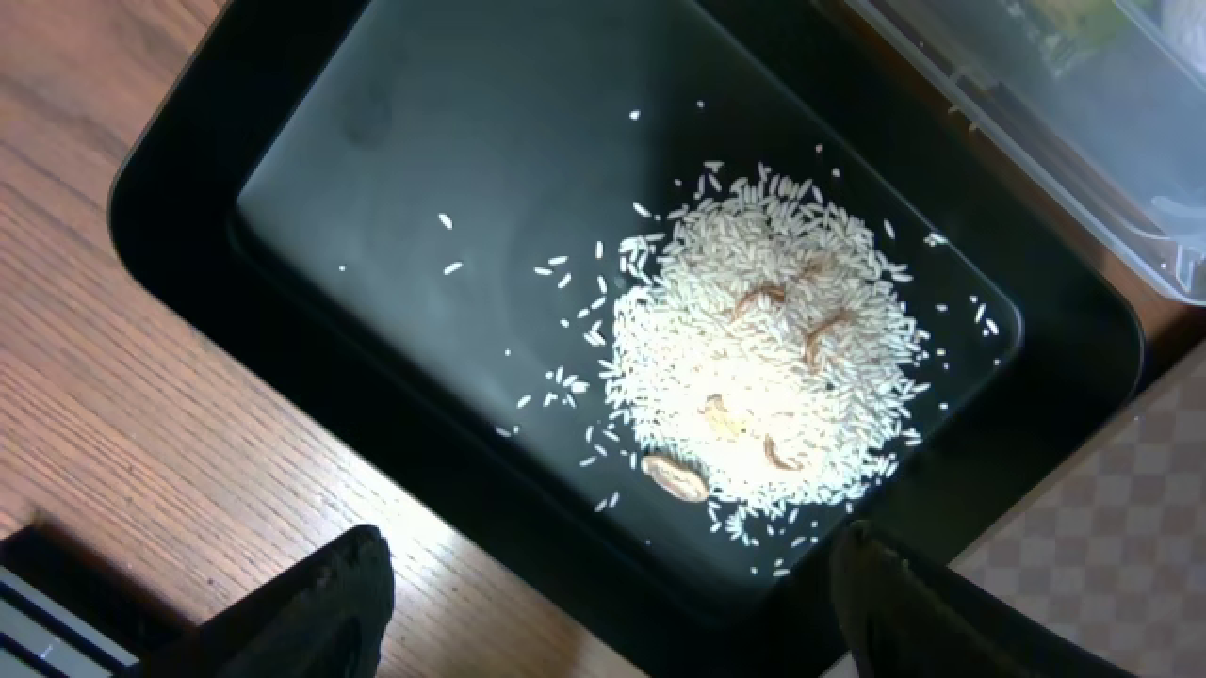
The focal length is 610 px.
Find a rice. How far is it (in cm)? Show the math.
Position in the image: (764, 345)
Opposite edges: (622, 244), (897, 432)
Size in pixels = √((897 − 622)² + (432 − 244)²) = 333 px
Physical size ≈ 12.2 cm
Distance = focal length × physical size / size in pixels = 610 × 12.2 / 333 = 22.3 cm
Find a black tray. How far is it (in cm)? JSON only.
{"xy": [462, 121], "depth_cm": 20.7}
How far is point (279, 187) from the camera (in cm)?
21.4
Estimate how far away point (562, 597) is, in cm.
20.3
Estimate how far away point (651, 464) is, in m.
0.230
